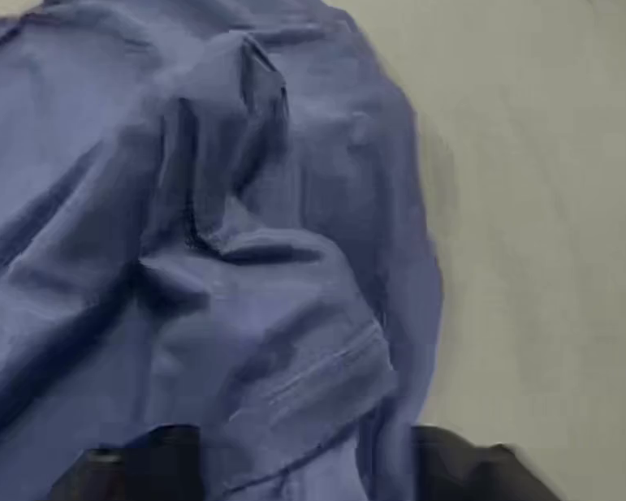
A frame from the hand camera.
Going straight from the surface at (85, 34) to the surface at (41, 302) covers 0.18 metres.
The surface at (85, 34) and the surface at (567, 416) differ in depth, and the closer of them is the surface at (567, 416).
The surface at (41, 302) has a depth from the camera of 0.17 metres.
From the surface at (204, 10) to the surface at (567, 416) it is 0.26 metres.
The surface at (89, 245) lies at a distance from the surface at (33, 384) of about 0.06 metres.
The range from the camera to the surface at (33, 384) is 0.17 metres.
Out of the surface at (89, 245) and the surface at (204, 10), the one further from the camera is the surface at (204, 10).
